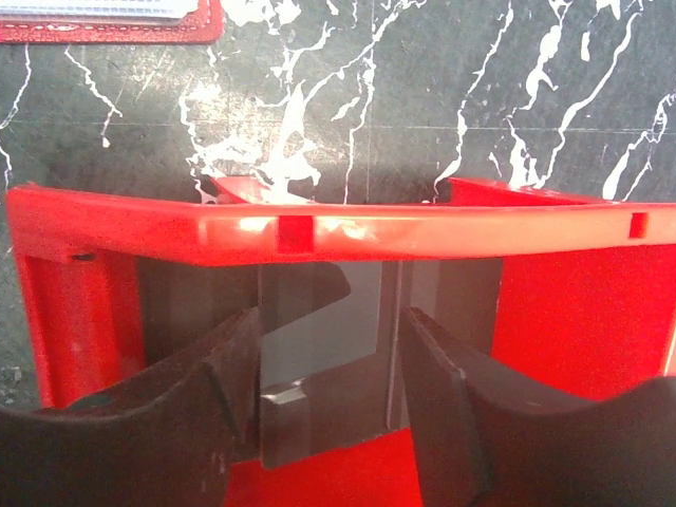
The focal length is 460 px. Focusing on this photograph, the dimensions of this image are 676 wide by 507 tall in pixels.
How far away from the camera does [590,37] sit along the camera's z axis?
193 mm

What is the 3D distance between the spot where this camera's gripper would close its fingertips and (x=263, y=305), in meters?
0.028

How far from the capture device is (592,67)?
197mm

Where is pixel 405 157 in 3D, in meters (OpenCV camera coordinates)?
(0.025, -0.036, 0.174)

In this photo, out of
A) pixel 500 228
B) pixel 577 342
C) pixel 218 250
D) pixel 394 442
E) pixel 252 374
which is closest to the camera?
pixel 218 250

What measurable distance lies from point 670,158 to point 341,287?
18.5 centimetres

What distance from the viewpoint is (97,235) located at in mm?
85

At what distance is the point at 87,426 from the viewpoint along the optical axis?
0.142 ft

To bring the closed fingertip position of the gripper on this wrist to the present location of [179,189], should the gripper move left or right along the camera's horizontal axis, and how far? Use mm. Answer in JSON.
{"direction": "left", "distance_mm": 48}

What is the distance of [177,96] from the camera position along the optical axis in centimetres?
14.0

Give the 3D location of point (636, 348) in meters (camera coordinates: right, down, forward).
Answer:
(0.094, 0.030, 0.143)

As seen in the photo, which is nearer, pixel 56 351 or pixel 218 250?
pixel 218 250

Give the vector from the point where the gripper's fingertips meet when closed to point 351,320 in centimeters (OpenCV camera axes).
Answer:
(0.8, 0.5, 2.9)

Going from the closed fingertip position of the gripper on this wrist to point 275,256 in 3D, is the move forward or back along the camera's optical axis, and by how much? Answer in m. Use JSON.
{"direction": "back", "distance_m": 0.069}

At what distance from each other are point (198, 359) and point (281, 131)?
86mm

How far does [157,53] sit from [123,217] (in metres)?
0.077

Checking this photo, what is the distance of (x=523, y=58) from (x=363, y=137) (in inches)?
2.99

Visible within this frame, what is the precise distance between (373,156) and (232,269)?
65 mm

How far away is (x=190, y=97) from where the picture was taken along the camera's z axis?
142 millimetres

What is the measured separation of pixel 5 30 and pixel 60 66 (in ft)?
0.046

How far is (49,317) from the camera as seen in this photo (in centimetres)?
10.8

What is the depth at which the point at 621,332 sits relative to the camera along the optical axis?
0.147m

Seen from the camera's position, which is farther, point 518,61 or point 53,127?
point 518,61

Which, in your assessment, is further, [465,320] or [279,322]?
[465,320]

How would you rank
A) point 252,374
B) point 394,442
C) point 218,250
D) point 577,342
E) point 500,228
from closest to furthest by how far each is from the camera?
point 218,250
point 500,228
point 252,374
point 577,342
point 394,442

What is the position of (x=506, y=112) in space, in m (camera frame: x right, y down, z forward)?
(0.068, -0.057, 0.186)

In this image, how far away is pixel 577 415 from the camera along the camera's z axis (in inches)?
1.69
